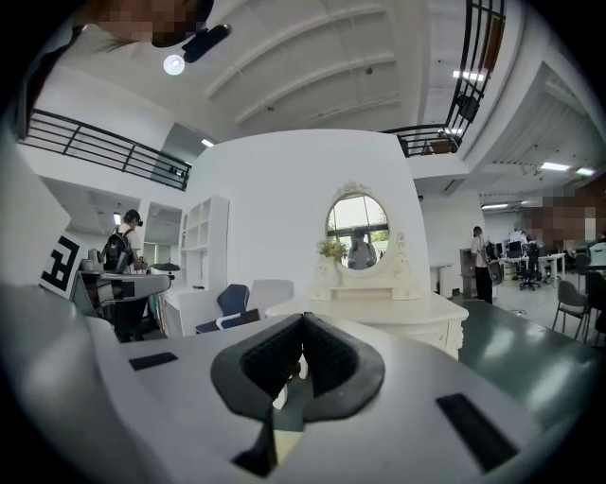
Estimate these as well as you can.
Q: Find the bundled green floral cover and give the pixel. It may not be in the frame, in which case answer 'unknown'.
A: unknown
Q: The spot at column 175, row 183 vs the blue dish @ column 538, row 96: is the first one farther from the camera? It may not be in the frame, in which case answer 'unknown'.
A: unknown
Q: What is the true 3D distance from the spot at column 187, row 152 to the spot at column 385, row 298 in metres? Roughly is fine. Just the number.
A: 6.2
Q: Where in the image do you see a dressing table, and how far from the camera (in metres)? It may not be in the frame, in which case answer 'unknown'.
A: column 398, row 317, 0.5 m
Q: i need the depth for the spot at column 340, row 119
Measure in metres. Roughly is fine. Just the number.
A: 4.1
